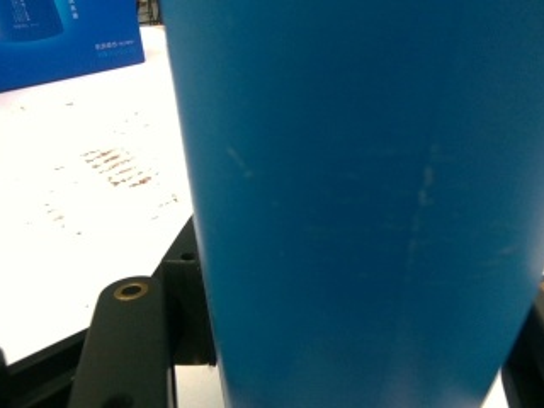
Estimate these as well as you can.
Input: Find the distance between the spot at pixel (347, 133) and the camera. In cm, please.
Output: About 3.9 cm.
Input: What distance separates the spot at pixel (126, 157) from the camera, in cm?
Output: Roughly 28.6 cm.
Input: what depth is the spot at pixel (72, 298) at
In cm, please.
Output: The depth is 17.7 cm.
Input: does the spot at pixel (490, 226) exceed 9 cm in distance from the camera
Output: No
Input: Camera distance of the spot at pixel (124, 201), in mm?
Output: Maybe 240 mm.
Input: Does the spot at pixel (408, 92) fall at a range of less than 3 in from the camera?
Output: Yes
